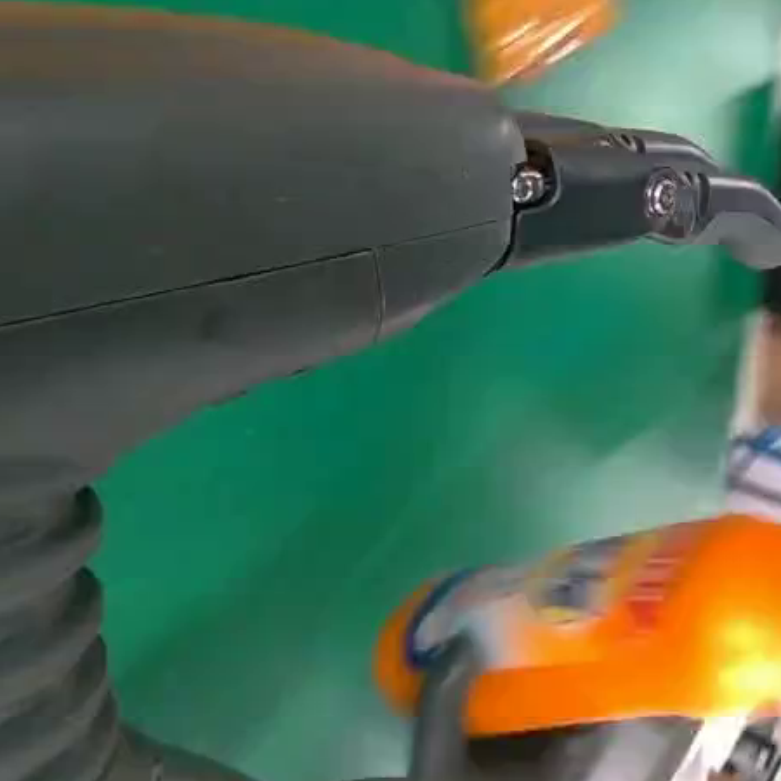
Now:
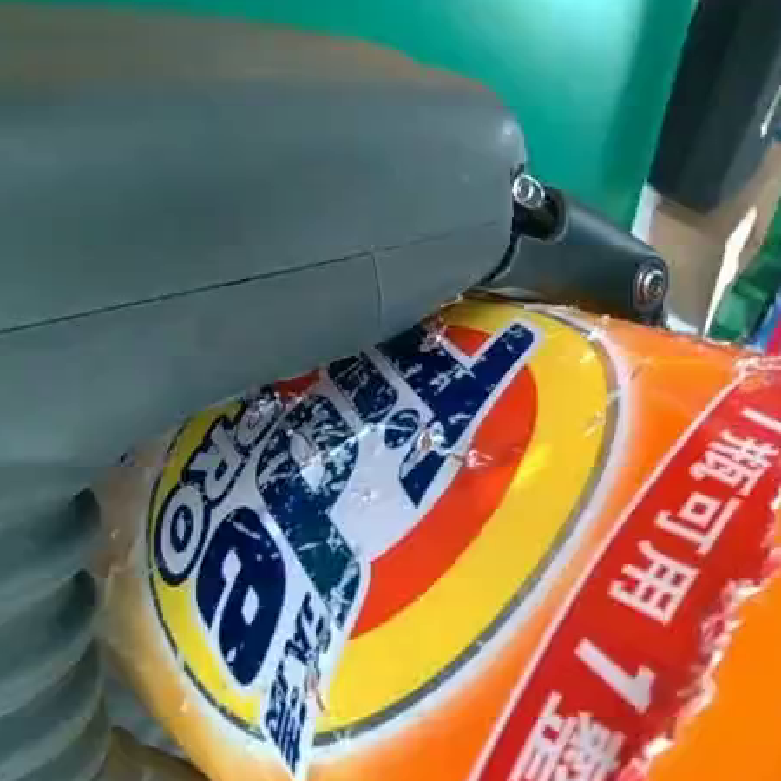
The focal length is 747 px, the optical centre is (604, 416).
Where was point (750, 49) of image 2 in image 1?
out of view
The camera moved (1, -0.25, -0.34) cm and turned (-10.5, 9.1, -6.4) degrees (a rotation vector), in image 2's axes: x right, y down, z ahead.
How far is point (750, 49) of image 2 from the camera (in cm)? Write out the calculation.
In image 1: out of view, so can't triangulate
Depth by eye ≈ 82.3 cm
